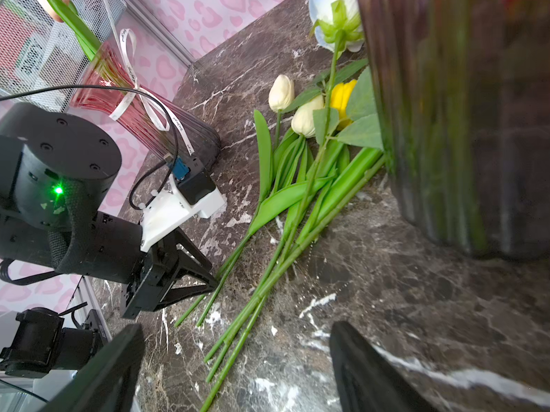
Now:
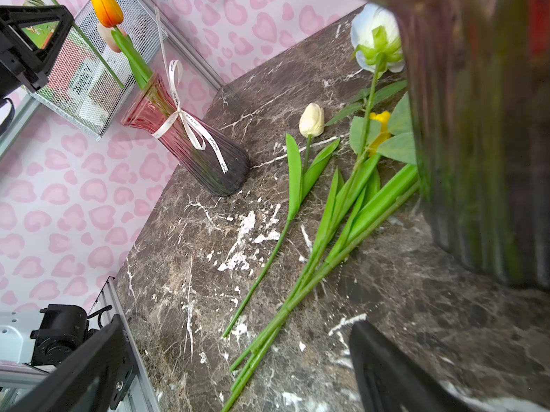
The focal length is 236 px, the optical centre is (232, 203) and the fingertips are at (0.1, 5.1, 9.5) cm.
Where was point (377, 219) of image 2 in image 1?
[346, 196]
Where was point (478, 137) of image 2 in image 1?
[443, 103]
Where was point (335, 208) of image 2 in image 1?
[305, 186]
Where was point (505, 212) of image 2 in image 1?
[470, 181]
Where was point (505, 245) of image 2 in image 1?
[470, 215]
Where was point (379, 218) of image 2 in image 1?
[348, 194]
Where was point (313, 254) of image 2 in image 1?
[284, 236]
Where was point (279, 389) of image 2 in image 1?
[252, 376]
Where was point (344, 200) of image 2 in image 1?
[314, 177]
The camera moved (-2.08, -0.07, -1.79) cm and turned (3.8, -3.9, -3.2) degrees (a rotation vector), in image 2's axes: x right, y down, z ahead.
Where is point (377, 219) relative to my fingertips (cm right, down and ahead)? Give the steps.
Match in image 1: (346, 196)
Lens distortion: small
Without the rotation = (346, 196) rotated by (-3.8, 3.9, 3.2) degrees = (366, 219)
Shift in x = 366 - 377 = -11 px
Pixels from centre = 366 - 232 = 134 px
Depth = (focal length × move right - pixels from centre × move ahead) / shift = (236 × (-2.08) - 134 × (-1.79)) / (-11) = (-490.88 - (-239.86)) / (-11) = -251.02 / (-11) = 22.8 cm
Right of the camera = (x - centre x) × depth / focal length = (377 - 232) × 22.8 / 236 = 14.0 cm
Down from the camera = (y - centre y) × depth / focal length = (219 - 203) × 22.8 / 236 = 1.5 cm
From the fingertips = (right, down, depth) - fingertips = (14.0, 1.5, 22.8) - (0.1, 5.1, 9.5) = (13.9, -3.6, 13.3) cm
Between the fingers? no
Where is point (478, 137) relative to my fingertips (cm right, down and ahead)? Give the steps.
Match in image 1: (443, 103)
Lens distortion: small
Without the rotation = (443, 103) rotated by (-3.8, 3.9, 3.2) degrees = (473, 128)
Shift in y = 128 - 137 = -9 px, too small to triangulate
Depth by eye ≈ 9.1 cm
Right of the camera = (x - centre x) × depth / focal length = (478 - 232) × 9.1 / 236 = 9.5 cm
Down from the camera = (y - centre y) × depth / focal length = (137 - 203) × 9.1 / 236 = -2.5 cm
From the fingertips = (right, down, depth) - fingertips = (9.5, -2.5, 9.1) - (0.1, 5.1, 9.5) = (9.4, -7.6, -0.4) cm
Between the fingers? no
